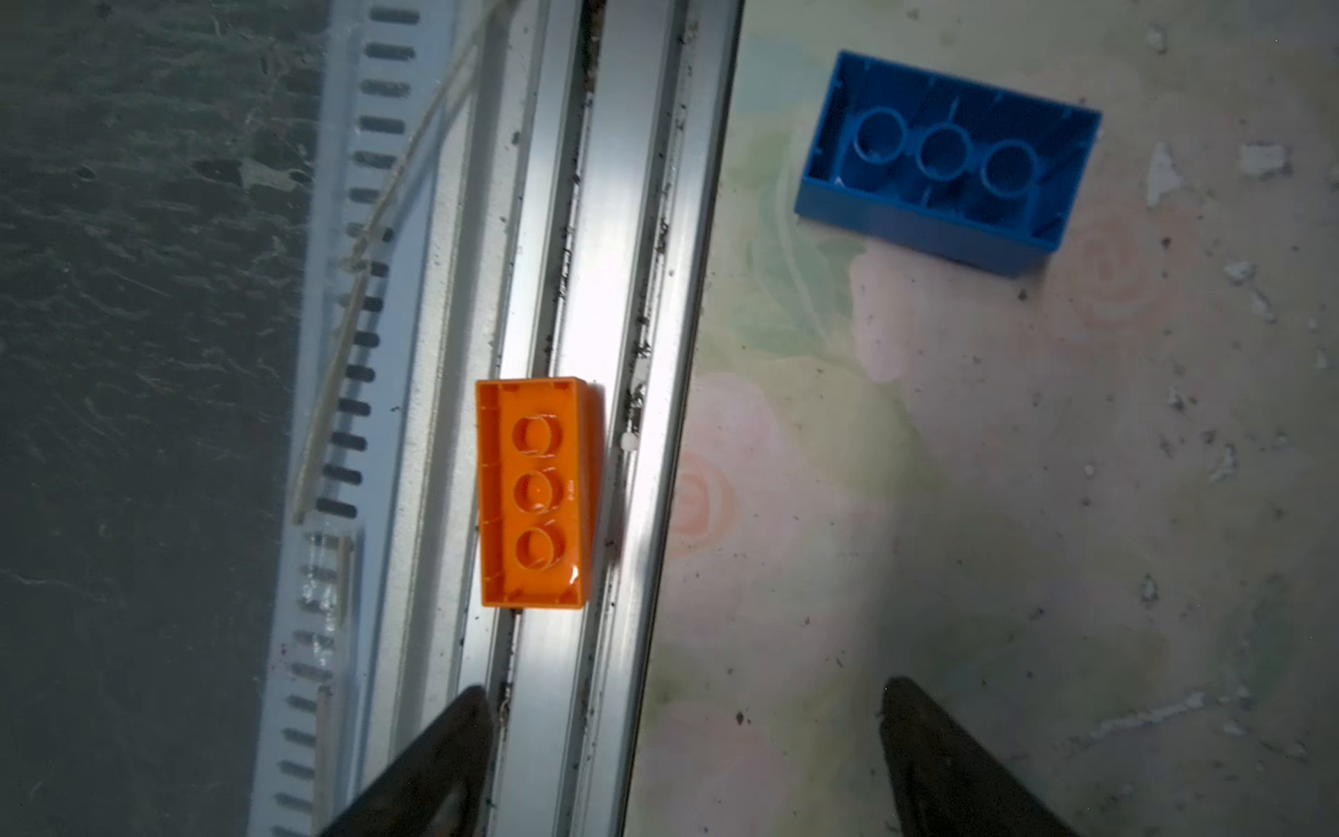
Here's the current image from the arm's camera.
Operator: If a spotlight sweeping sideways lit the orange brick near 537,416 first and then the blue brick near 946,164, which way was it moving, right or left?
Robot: right
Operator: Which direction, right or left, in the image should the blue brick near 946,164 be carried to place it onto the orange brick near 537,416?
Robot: left
